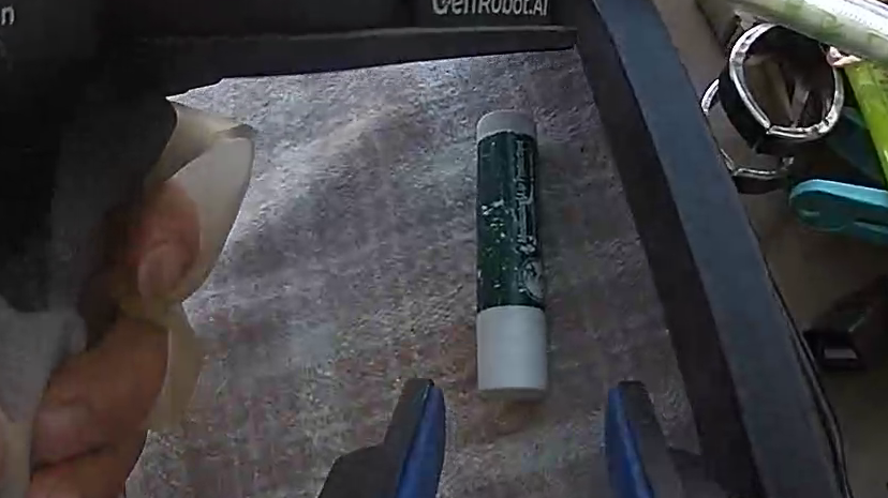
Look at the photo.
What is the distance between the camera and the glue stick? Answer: ~5.7 inches.
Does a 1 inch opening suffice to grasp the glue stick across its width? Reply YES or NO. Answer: YES.
